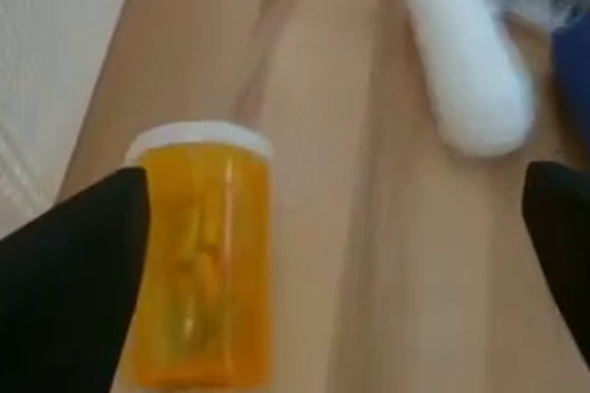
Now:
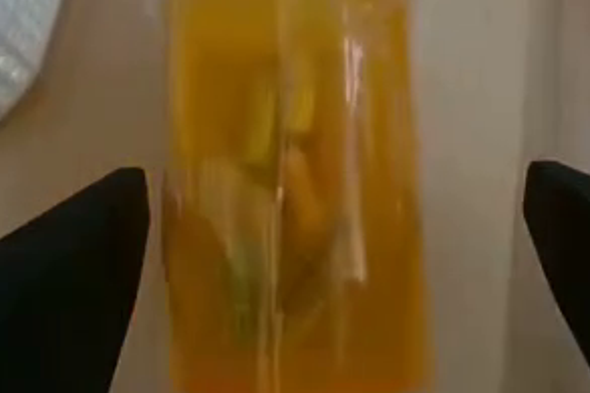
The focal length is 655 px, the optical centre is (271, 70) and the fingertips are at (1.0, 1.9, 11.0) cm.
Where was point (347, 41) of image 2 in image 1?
[223, 190]
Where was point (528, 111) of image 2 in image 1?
[351, 231]
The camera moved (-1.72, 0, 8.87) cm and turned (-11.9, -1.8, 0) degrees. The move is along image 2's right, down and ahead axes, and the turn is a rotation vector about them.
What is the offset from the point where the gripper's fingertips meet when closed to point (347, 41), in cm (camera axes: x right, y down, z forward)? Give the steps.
Match in image 1: (223, 190)
Lens distortion: small
With the camera's turn undone = (223, 190) rotated by (11.9, 1.8, 0) degrees = (244, 53)
Shift in x = 244 - 347 = -103 px
Pixels from centre = 244 - 271 = -27 px
Depth = (focal length * move right - pixels from centre * move ahead) / shift = (655 * (-1.72) - (-27) * 8.87) / (-103) = (-1126.6 - (-239.49)) / (-103) = -887.11 / (-103) = 8.6 cm
Right of the camera = (x - centre x) * depth / focal length = (347 - 271) * 8.6 / 655 = 1.0 cm
Down from the camera = (y - centre y) * depth / focal length = (41 - 70) * 8.6 / 655 = -0.4 cm
From the fingertips = (right, down, depth) - fingertips = (1.0, -0.4, 8.6) - (1.0, 1.9, 11.0) = (0.0, -2.3, -2.4) cm
Between the fingers? no
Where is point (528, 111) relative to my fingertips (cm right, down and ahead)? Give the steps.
Match in image 1: (351, 231)
Lens distortion: small
With the camera's turn undone = (351, 231) rotated by (11.9, 1.8, 0) degrees = (369, 92)
Shift in x = 369 - 528 = -159 px
Pixels from centre = 369 - 271 = 98 px
Depth = (focal length * move right - pixels from centre * move ahead) / shift = (655 * (-1.72) - 98 * 8.87) / (-159) = (-1126.6 - 869.26) / (-159) = -1995.86 / (-159) = 12.6 cm
Right of the camera = (x - centre x) * depth / focal length = (528 - 271) * 12.6 / 655 = 4.9 cm
Down from the camera = (y - centre y) * depth / focal length = (111 - 70) * 12.6 / 655 = 0.8 cm
From the fingertips = (right, down, depth) - fingertips = (4.9, 0.8, 12.6) - (1.0, 1.9, 11.0) = (3.9, -1.1, 1.6) cm
Between the fingers? no
